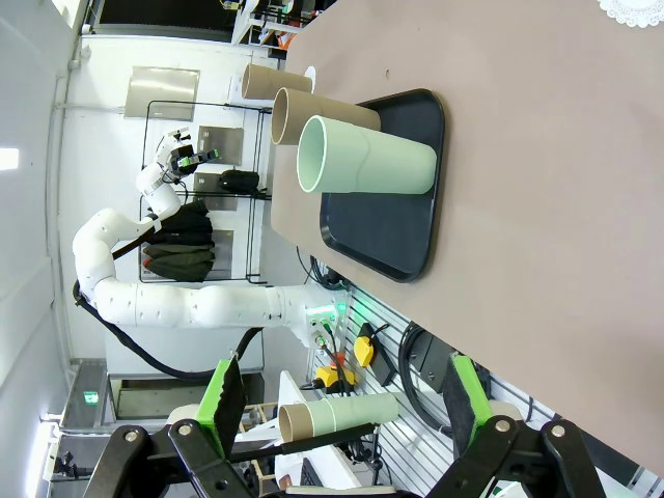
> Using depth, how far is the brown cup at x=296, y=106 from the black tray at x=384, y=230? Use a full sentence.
The real-world distance between the brown cup at x=296, y=106 and the black tray at x=384, y=230 is approximately 22.5 cm.
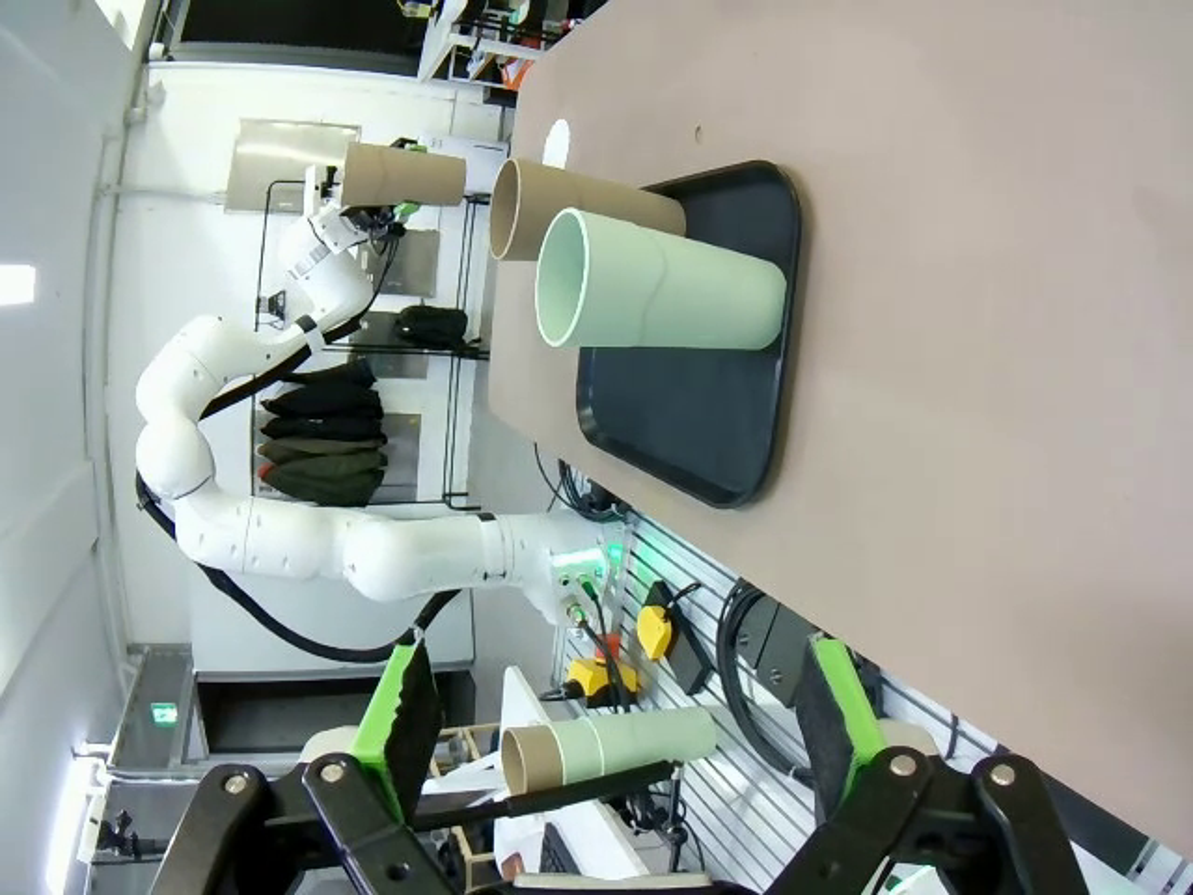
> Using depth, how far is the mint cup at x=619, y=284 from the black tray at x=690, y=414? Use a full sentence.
The real-world distance between the mint cup at x=619, y=284 and the black tray at x=690, y=414 is approximately 20.5 cm.
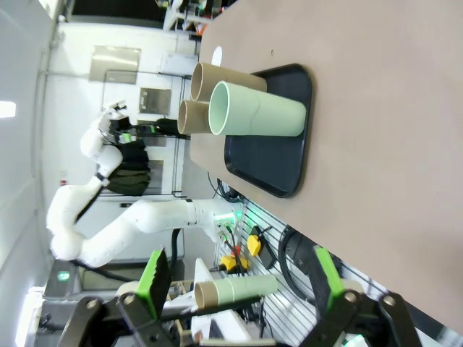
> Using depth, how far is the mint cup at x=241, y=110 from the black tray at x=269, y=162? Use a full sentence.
The real-world distance between the mint cup at x=241, y=110 and the black tray at x=269, y=162 is approximately 20.5 cm.
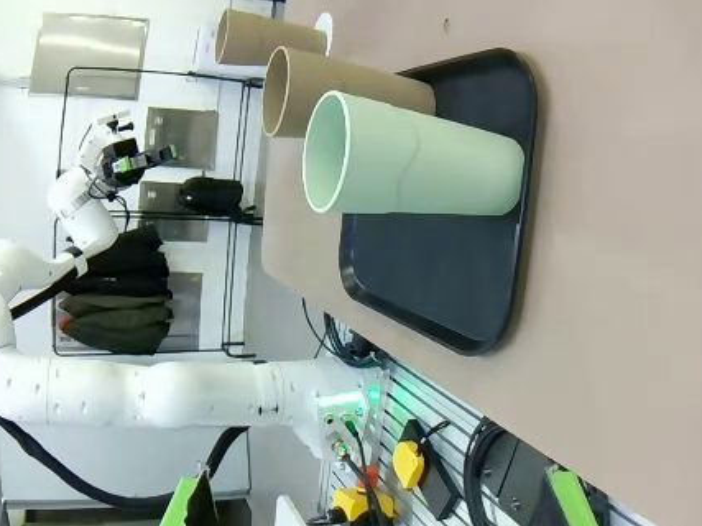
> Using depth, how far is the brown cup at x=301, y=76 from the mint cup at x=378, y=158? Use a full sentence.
The real-world distance between the brown cup at x=301, y=76 and the mint cup at x=378, y=158 is approximately 16.5 cm.
